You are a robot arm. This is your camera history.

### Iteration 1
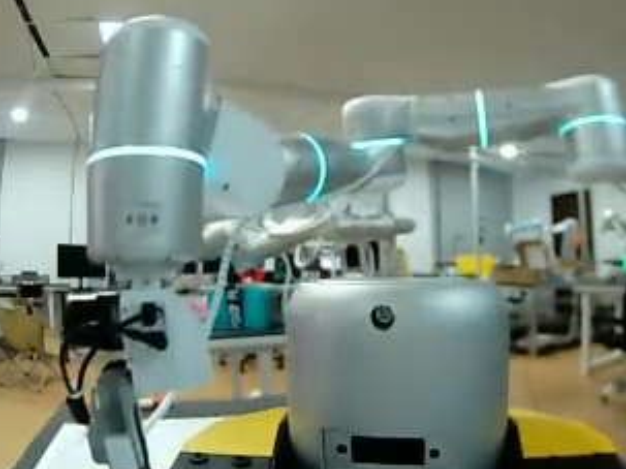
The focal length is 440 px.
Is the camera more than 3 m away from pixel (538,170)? Yes
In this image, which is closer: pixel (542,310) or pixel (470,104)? Pixel (470,104)
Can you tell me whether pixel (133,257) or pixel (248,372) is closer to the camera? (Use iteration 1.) Pixel (133,257)
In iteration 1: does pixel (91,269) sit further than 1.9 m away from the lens Yes

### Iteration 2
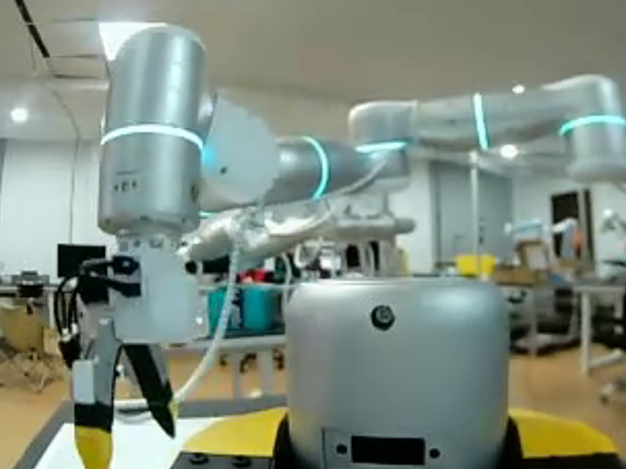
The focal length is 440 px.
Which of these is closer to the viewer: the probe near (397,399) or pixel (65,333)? The probe near (397,399)
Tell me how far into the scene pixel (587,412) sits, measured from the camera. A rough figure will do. Roughly 2.1 m
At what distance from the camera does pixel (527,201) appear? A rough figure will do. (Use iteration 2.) Roughly 5.2 m

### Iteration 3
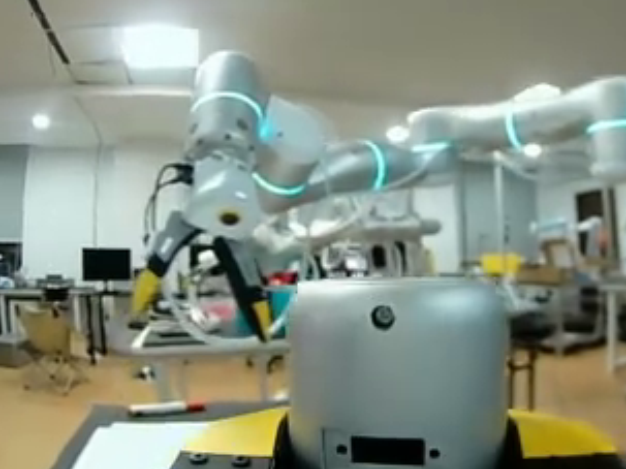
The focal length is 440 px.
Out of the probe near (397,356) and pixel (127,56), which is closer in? The probe near (397,356)

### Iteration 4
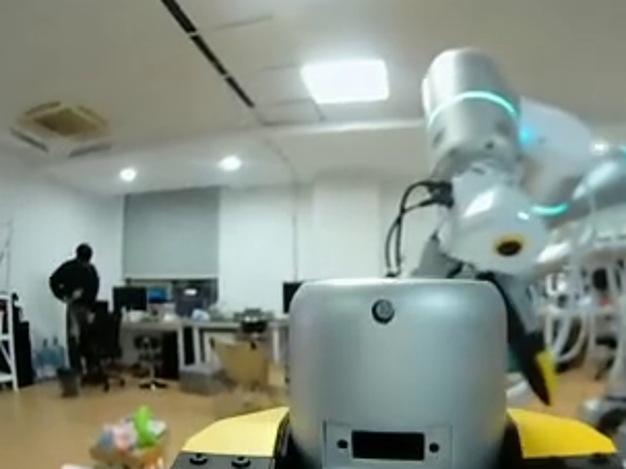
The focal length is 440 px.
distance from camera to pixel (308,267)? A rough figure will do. Roughly 5.0 m
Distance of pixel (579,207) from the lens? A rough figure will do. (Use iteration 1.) Roughly 5.1 m
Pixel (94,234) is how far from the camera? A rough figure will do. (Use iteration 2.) Roughly 4.7 m
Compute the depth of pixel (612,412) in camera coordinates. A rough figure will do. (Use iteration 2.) Roughly 2.0 m
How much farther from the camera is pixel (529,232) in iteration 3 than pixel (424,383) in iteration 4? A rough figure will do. 4.8 m
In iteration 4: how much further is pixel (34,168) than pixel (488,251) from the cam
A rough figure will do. Roughly 4.1 m
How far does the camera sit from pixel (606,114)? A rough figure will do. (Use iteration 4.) Roughly 3.3 m
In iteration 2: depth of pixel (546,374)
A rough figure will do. Roughly 3.0 m
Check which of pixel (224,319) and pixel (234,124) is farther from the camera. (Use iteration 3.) Pixel (224,319)
